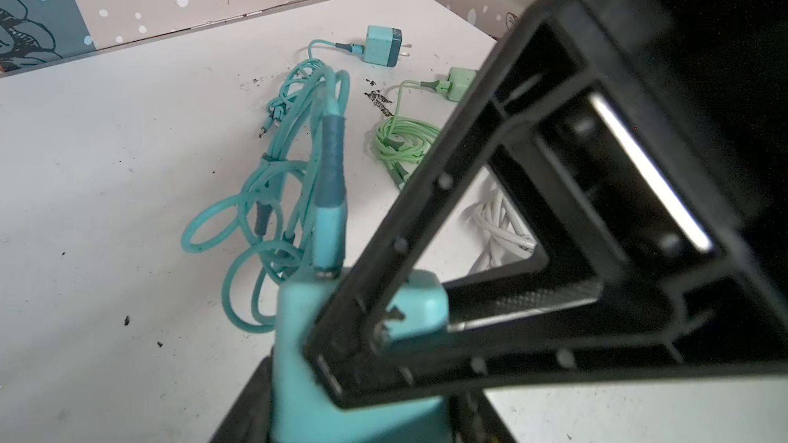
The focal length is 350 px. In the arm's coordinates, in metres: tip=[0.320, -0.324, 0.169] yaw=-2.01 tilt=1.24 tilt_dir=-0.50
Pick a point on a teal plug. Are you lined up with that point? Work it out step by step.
Teal plug: pixel (359, 432)
Where the gripper would land if it went straight down: (358, 369)
Error right in the picture ~ -0.002 m
Error up in the picture ~ -0.014 m
Picture right, in the arm's axes = (cos(yaw), sin(yaw)) = (cos(-2.01), sin(-2.01)) = (-0.425, -0.905)
Picture up, in the arm's axes = (-sin(yaw), cos(yaw)) = (0.905, -0.425)
Move = error right * picture right + error up * picture up = -0.002 * (-0.425, -0.905) + (-0.014) * (0.905, -0.425) = (-0.012, 0.008) m
Target = tip + move = (0.320, -0.324) + (-0.012, 0.008) = (0.308, -0.316) m
Length of the move = sqrt((-0.012)**2 + 0.008**2) = 0.014 m
Lined up (within 0.02 m)? 0.014 < 0.02, so yes
